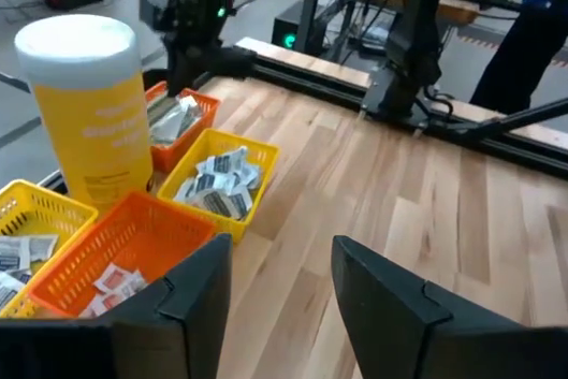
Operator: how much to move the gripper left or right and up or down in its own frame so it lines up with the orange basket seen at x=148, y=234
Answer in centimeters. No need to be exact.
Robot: In the tool frame, pointing the fingers straight at the orange basket seen at x=148, y=234 calls for a shift of 14 cm to the left and 13 cm down.
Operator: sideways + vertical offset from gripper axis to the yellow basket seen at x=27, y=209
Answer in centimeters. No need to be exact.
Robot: Move 28 cm to the left and 10 cm down.
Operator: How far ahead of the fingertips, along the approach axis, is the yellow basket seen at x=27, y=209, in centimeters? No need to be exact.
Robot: 28 cm forward.
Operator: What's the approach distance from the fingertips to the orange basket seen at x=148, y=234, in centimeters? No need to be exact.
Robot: About 29 cm along the axis.
